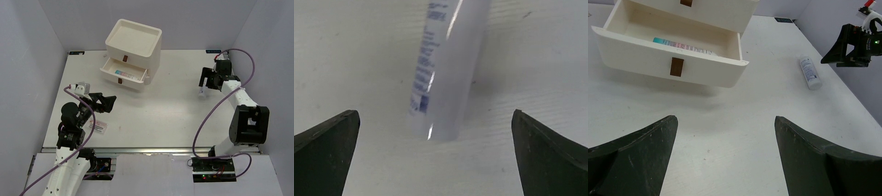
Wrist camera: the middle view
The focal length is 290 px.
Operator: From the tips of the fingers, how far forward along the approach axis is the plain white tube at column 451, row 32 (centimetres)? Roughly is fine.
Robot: 7 cm.
